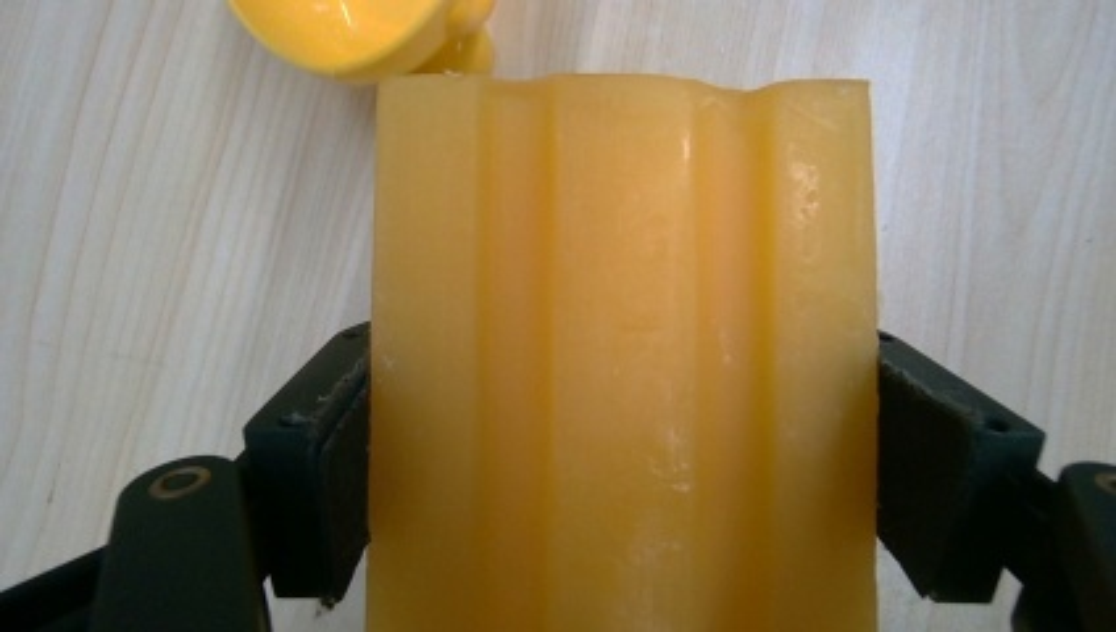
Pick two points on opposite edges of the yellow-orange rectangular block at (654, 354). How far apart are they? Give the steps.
Physical size ~ 6.7 cm
Endpoints: (375, 354), (875, 354)
Size in pixels = 875 - 375 = 500 px
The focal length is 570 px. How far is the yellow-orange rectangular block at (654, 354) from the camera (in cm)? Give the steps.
Depth = focal length * physical size / size in pixels = 570 * 6.7 / 500 = 7.6 cm
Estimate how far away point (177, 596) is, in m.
0.048
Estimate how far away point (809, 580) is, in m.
0.074
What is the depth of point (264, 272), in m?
0.182
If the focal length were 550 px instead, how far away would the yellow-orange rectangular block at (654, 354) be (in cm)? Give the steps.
Depth = focal length * physical size / size in pixels = 550 * 6.7 / 500 = 7.4 cm
